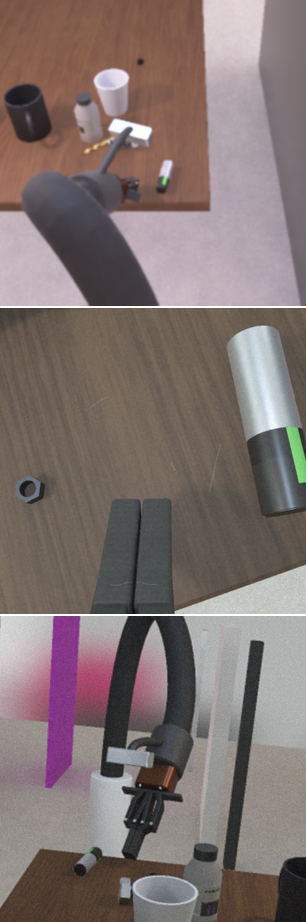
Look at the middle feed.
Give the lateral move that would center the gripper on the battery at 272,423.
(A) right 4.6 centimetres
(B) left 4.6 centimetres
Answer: A
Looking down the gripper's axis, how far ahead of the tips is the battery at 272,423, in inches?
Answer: 0.8 inches
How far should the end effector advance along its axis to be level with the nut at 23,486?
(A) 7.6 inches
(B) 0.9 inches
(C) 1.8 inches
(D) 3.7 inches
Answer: B
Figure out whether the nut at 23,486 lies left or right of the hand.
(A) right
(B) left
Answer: B
